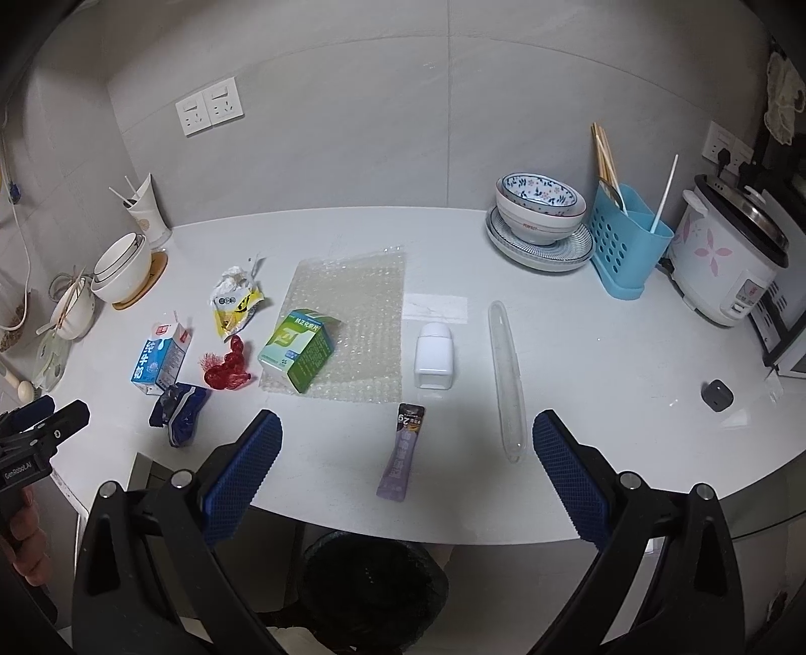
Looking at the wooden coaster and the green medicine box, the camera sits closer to the green medicine box.
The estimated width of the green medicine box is 3 inches.
